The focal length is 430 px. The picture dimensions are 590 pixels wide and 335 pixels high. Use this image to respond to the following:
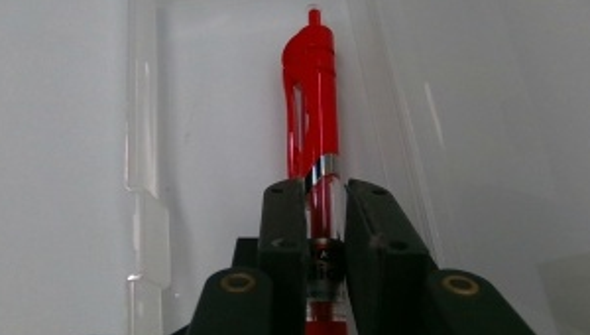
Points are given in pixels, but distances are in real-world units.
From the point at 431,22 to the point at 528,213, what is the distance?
0.228 feet

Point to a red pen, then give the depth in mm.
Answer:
[313,95], 106 mm

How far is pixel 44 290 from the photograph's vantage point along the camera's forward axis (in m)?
0.115

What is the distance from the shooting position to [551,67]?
0.140 m

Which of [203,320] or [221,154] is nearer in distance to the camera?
[203,320]

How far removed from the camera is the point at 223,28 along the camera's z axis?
147 mm

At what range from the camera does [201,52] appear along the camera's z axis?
14.3cm

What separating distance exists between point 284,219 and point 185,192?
2.15 inches

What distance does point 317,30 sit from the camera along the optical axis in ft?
0.383

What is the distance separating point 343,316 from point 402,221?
23 millimetres

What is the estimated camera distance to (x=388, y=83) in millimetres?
138

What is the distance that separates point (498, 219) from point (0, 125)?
0.507 feet

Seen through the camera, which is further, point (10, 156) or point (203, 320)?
point (10, 156)

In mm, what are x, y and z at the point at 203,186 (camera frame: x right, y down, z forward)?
(-27, 6, 126)

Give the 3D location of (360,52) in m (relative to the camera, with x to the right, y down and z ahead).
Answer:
(0.021, -0.038, 0.143)

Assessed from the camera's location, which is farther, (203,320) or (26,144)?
(26,144)

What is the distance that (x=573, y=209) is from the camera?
0.123 meters

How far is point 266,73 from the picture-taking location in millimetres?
140
